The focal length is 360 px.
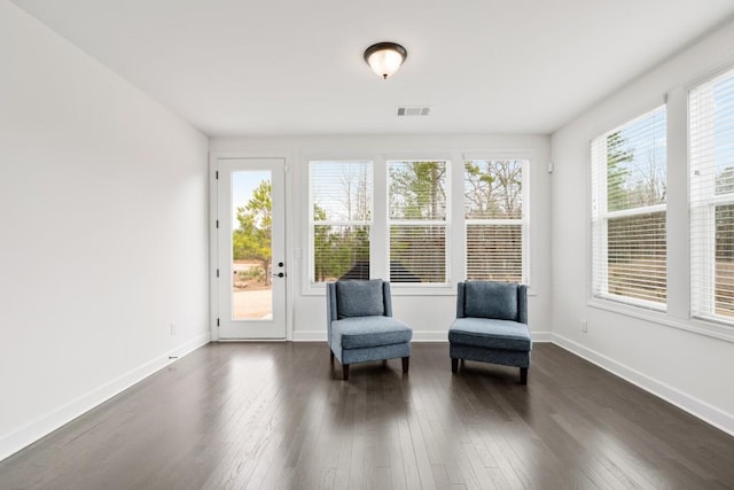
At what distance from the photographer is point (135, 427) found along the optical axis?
2436 millimetres

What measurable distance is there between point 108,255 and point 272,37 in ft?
7.00

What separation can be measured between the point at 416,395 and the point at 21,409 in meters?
2.61

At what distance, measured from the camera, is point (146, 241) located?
3.43 m

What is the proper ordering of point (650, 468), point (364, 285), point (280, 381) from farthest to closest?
point (364, 285) > point (280, 381) > point (650, 468)

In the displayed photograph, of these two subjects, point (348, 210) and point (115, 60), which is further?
point (348, 210)

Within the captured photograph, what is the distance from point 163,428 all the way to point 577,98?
4.44m

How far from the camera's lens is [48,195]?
7.88 ft

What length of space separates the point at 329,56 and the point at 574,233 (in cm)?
326

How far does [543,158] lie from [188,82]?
4.07 m

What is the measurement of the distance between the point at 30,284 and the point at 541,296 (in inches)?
195

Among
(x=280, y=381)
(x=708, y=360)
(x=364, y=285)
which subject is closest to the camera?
(x=708, y=360)

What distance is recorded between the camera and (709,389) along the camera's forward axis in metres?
2.50

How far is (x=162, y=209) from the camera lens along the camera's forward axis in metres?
3.69

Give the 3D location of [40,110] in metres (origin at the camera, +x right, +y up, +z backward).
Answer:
(-2.11, 0.87, -2.35)

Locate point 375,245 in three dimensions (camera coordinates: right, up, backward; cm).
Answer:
(11, 0, -465)

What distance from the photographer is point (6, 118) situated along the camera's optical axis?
7.02 ft

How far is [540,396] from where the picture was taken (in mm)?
2922

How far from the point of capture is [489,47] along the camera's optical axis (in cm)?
263

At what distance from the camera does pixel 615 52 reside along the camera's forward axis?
2697 millimetres

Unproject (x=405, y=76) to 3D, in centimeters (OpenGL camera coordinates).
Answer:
(32, 142, -306)

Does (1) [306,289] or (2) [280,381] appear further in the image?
(1) [306,289]

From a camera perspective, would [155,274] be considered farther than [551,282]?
No
